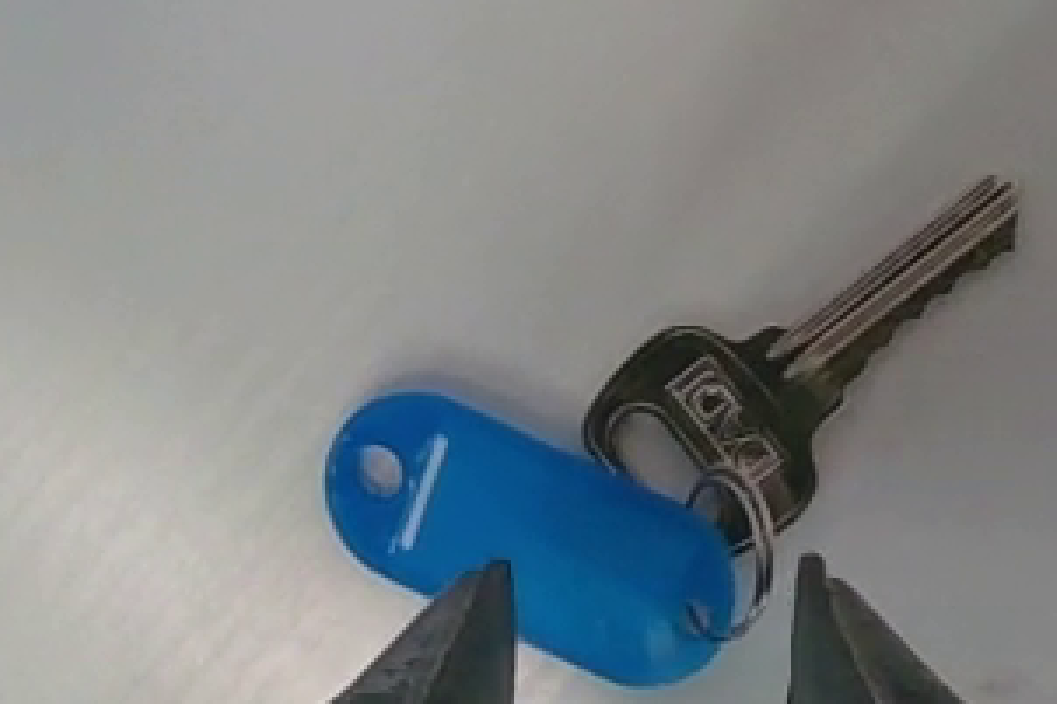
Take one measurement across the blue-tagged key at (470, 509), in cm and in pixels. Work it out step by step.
Real size ≈ 4.7 cm
Opposite edges: (332, 445), (707, 619)
Apparent size = √((707 - 332)² + (619 - 445)²) = 413 px
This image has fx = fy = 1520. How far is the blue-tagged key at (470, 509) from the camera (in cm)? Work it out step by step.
Depth = focal length · real size / apparent size = 1520 · 4.7 / 413 = 17.3 cm
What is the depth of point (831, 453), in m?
0.17
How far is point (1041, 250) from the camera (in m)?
0.16
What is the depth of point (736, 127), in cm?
16.5
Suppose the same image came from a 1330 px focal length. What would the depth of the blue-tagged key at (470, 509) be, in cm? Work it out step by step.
Depth = focal length · real size / apparent size = 1330 · 4.7 / 413 = 15.1 cm
